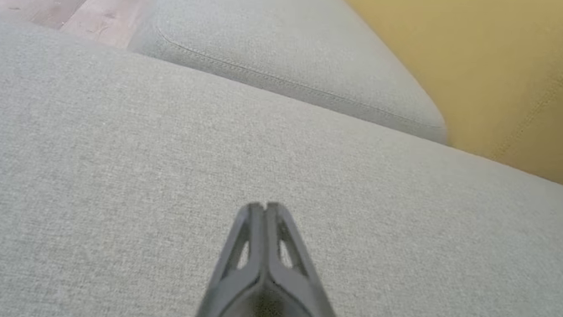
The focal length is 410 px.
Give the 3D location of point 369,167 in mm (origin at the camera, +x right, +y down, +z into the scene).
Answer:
(79, 8, 375)

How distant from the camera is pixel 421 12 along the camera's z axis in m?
1.017

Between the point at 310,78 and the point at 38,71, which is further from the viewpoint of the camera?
the point at 310,78

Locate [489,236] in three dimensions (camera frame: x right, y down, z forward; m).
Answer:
(0.176, 0.066, 0.350)

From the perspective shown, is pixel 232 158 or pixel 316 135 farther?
pixel 316 135

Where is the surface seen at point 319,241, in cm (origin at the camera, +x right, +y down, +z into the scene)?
(2.5, 5.4, 26.6)

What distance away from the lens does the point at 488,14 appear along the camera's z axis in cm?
80.1

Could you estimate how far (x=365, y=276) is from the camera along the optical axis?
255 mm

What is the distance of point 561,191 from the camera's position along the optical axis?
1.883 ft

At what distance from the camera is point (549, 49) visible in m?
0.658

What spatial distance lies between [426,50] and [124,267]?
2.969 feet

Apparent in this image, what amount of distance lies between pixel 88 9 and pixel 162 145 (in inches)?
54.66

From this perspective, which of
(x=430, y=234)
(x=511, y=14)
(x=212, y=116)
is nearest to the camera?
(x=430, y=234)

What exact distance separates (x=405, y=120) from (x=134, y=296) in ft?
1.956

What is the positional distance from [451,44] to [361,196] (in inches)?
26.62

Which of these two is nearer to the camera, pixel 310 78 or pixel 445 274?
pixel 445 274

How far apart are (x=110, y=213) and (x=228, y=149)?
0.112 meters

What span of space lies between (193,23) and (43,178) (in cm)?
45.8

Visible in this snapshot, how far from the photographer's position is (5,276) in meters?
0.173

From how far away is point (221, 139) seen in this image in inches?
12.68

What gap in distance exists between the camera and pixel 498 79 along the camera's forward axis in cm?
73.2

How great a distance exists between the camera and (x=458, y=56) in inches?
33.31

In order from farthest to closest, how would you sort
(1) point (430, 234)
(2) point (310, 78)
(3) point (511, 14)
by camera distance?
(3) point (511, 14) > (2) point (310, 78) > (1) point (430, 234)
